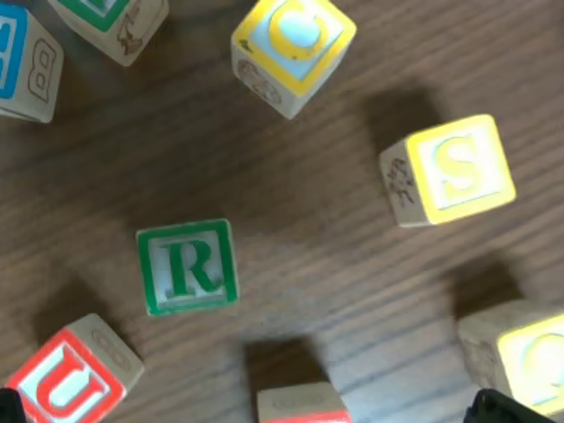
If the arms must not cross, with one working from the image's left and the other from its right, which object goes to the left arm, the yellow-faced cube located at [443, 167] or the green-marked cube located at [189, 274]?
The green-marked cube

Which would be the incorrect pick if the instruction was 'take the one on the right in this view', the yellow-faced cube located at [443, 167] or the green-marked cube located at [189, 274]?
The green-marked cube

